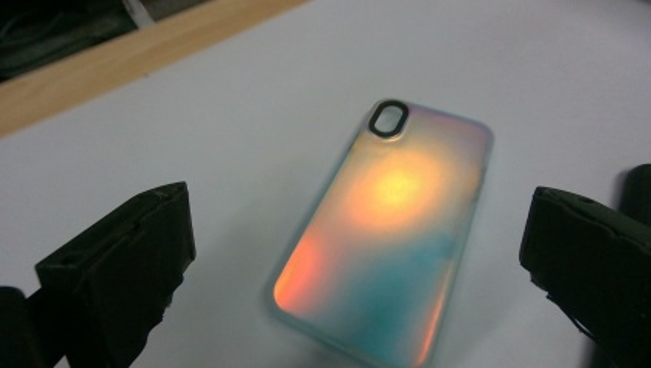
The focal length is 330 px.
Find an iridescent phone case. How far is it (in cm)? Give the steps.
Location: (389, 230)
Opposite edges: (316, 207), (459, 254)
Apparent size = sqrt((459 - 316)^2 + (254 - 207)^2) = 151 px
Actual size ≈ 7.5 cm
Distance from the camera = focal length * actual size / apparent size = 330 * 7.5 / 151 = 16.4 cm
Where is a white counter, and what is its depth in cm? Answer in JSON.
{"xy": [231, 115], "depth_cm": 21.6}
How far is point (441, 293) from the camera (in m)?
0.15
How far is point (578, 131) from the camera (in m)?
0.20
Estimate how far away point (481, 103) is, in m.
0.22
